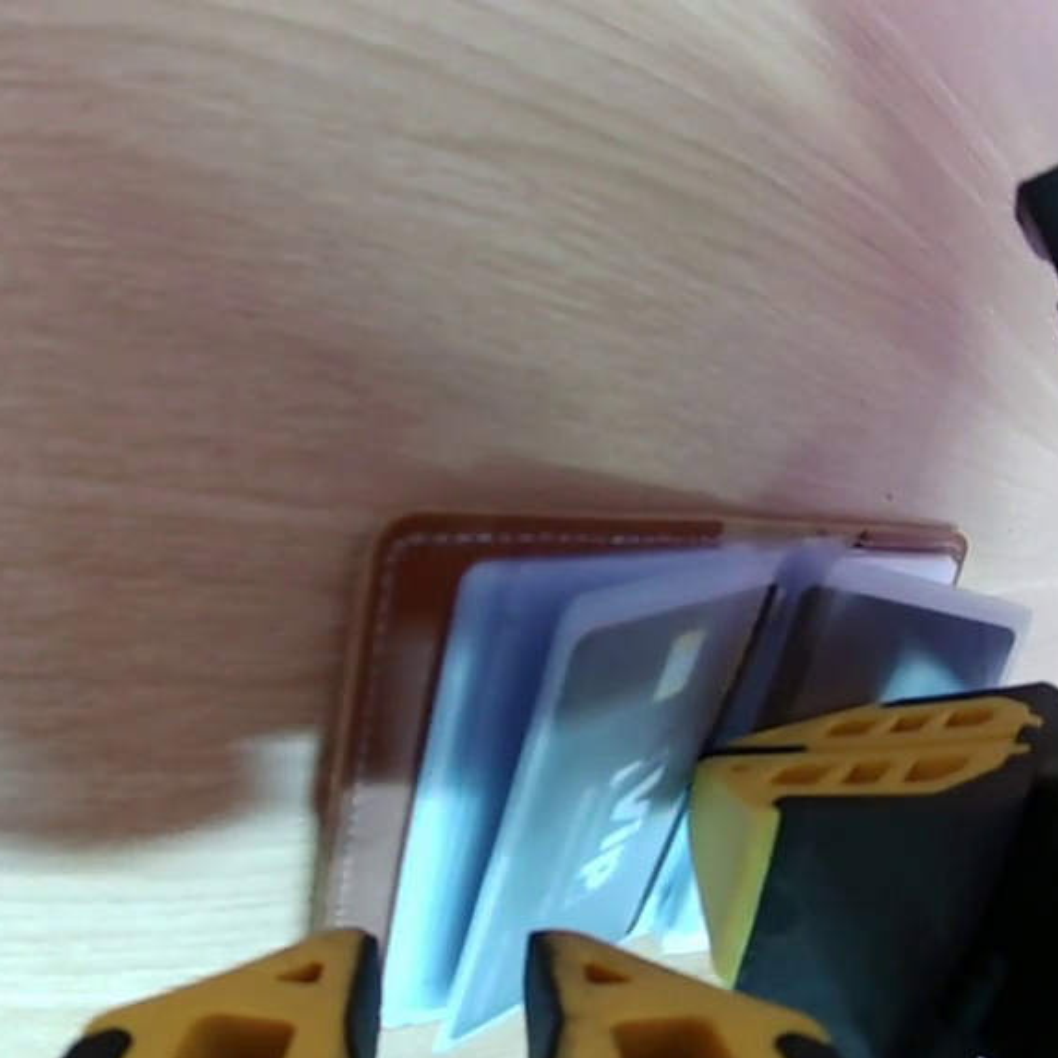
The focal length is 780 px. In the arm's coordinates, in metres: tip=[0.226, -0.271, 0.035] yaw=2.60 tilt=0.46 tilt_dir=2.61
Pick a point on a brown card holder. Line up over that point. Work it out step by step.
Brown card holder: at (423, 554)
Going straight down, the gripper lands at: (367, 820)
Offset right in the picture ≈ 0.010 m
Offset up in the picture ≈ 0.042 m
Picture right, in the arm's axes = (cos(yaw), sin(yaw)) = (cos(2.60), sin(2.60)) = (-0.857, 0.516)
Picture up, in the arm's axes = (-sin(yaw), cos(yaw)) = (-0.516, -0.857)
Move = offset right × picture right + offset up × picture up = 0.010 × (-0.857, 0.516) + 0.042 × (-0.516, -0.857) = (-0.030, -0.031) m
Target = tip + move = (0.226, -0.271) + (-0.030, -0.031) = (0.196, -0.302) m
Distance to move = √((-0.030)² + (-0.031)²) = 0.043 m
Lined up before moving (within 0.02 m)? 0.043 ≥ 0.02, so no
